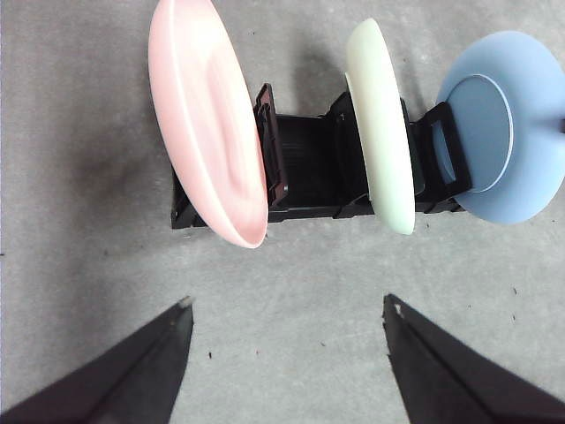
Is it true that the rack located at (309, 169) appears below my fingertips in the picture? no
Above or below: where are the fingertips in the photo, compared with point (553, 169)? below
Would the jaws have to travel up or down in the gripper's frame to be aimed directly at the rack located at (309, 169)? down
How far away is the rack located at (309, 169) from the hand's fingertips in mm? 320
